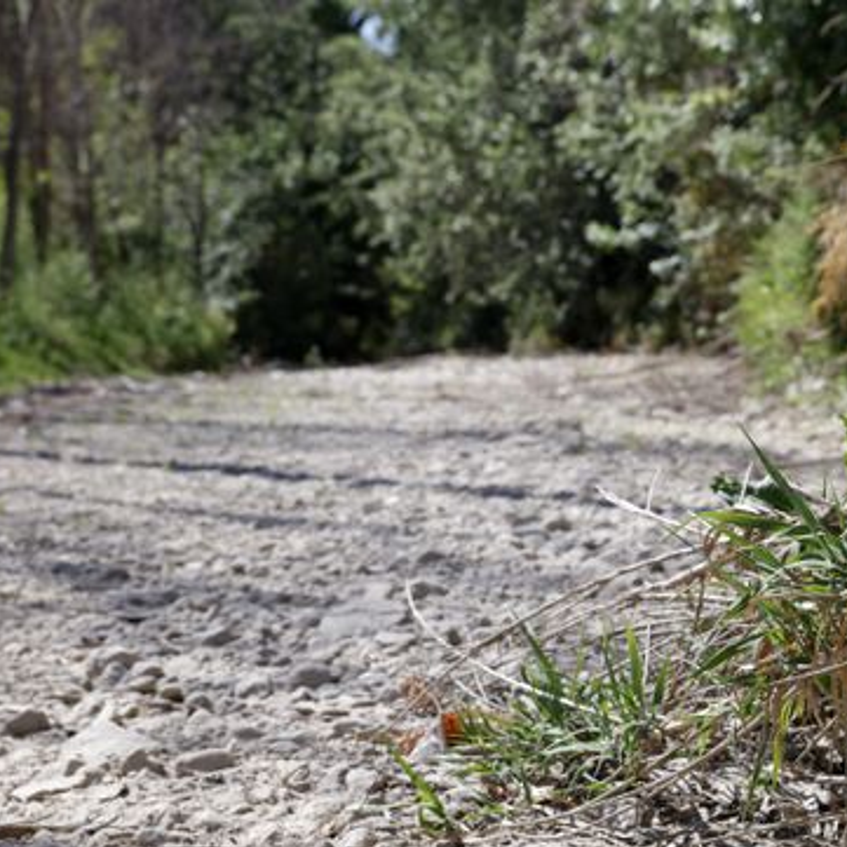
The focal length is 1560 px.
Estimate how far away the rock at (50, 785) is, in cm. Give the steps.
Opposite edges: (13, 796), (94, 772)
Real span ≈ 14.8 cm
Apparent span = √((94 - 13)² + (796 - 772)²) = 84 px
Distance from the camera = focal length · real span / apparent span = 1560 · 14.8 / 84 = 274.9 cm
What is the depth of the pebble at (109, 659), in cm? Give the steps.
Opposite edges: (83, 672), (136, 652)
Real span ≈ 13.2 cm
Apparent span = √((136 - 83)² + (672 - 652)²) = 57 px
Distance from the camera = focal length · real span / apparent span = 1560 · 13.2 / 57 = 361.3 cm
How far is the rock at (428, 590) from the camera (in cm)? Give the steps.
Opposite edges: (409, 591), (445, 587)
Real span ≈ 9.7 cm
Apparent span = √((445 - 409)² + (591 - 587)²) = 36 px
Distance from the camera = focal length · real span / apparent span = 1560 · 9.7 / 36 = 420.3 cm
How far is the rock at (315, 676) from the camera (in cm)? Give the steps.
Opposite edges: (289, 679), (335, 679)
Real span ≈ 10.1 cm
Apparent span = 335 - 289 = 46 px
Distance from the camera = focal length · real span / apparent span = 1560 · 10.1 / 46 = 342.5 cm
